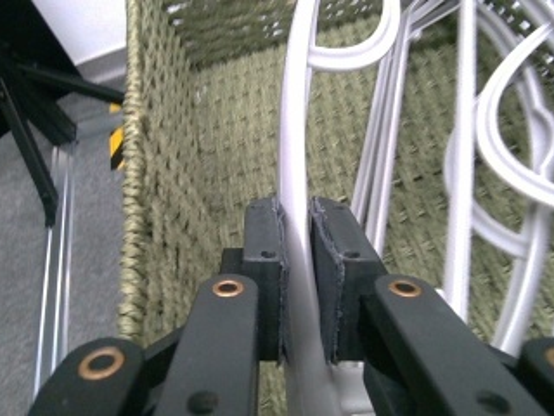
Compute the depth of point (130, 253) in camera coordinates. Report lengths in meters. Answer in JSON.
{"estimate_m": 0.118}

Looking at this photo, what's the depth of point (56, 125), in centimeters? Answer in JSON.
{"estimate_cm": 118.9}

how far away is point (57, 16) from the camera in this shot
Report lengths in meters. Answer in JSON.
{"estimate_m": 1.160}

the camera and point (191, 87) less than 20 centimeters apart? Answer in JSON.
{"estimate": false}

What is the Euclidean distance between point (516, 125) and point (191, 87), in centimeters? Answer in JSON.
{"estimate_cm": 24.7}

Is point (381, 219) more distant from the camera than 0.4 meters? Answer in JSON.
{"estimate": false}

